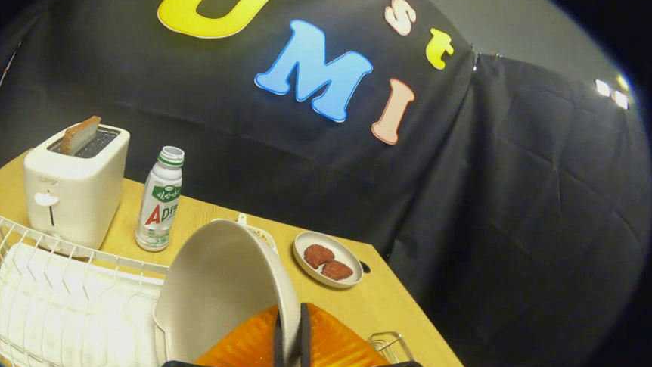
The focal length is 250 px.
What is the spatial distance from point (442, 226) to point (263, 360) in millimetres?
1146

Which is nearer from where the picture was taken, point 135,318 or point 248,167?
point 135,318

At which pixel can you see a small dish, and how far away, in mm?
(327, 260), 577 mm

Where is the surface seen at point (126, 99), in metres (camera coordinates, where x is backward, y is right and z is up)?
(-0.459, -0.504, 0.278)

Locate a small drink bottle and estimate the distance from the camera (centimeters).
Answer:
(159, 200), 27.8 centimeters

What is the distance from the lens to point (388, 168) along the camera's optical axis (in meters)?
1.014

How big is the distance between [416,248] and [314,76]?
956mm

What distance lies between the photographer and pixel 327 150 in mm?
840

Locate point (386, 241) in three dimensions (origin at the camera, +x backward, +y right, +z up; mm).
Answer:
(-1186, 311, -321)

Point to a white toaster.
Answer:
(76,185)

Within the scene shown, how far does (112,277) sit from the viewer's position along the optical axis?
0.711ft

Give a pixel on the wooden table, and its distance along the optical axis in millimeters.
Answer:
(403, 321), 498 millimeters

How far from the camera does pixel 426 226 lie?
43.30 inches

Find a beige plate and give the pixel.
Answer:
(218, 294)

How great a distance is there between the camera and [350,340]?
8.9cm

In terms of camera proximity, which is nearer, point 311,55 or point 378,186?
point 311,55

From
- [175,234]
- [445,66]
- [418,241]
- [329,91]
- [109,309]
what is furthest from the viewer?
[418,241]

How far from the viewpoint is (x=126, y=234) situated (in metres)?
0.313

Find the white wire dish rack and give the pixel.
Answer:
(63, 306)

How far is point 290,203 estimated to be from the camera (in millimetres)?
868

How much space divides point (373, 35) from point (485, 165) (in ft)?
2.518

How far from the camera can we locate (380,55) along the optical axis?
29.19 inches

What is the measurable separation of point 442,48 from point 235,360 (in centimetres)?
122.5
